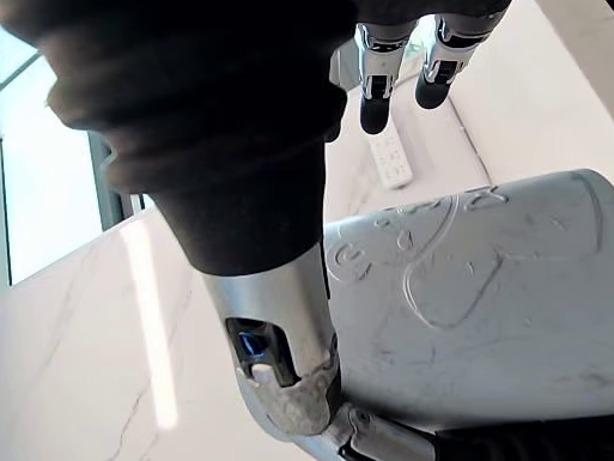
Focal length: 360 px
Of point x=575, y=408 and point x=439, y=80, the more remote from the camera is point x=439, y=80.
Of point x=464, y=326 and point x=311, y=135, the more remote from the camera is point x=464, y=326.
Of point x=573, y=408 and point x=378, y=218, the more remote from the camera is point x=378, y=218.
The distance between the lens and point x=516, y=352 is 9 cm.
The actual distance between point x=311, y=135 and point x=439, y=80 is close to 14 cm.
